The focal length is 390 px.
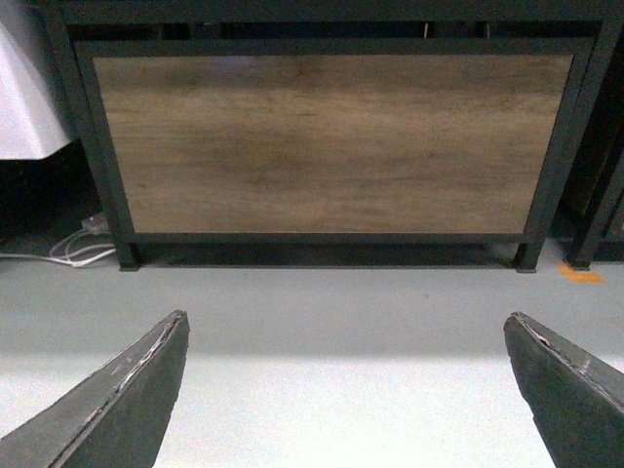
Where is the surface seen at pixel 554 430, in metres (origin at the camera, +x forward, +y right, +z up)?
(0.083, 0.052, -0.041)

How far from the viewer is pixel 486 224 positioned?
2.947 ft

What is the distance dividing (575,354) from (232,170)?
810mm

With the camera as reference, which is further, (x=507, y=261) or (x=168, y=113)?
(x=507, y=261)

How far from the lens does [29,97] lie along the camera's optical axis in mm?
767

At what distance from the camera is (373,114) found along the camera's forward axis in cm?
76.9

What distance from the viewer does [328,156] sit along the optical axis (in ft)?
2.68

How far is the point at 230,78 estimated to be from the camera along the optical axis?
739 mm

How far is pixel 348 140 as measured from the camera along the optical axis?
2.618 feet

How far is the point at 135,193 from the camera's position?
0.88m

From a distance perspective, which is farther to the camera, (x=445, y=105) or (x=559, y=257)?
(x=559, y=257)

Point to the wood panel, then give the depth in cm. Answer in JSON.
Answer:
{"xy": [331, 140], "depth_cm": 79.9}

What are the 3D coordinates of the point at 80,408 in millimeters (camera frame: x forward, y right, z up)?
(66, -40, -29)

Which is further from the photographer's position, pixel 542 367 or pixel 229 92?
pixel 229 92

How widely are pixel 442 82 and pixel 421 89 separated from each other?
40 mm

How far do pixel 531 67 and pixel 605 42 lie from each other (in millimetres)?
135

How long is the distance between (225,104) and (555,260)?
89.9 cm

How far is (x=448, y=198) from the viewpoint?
864 millimetres
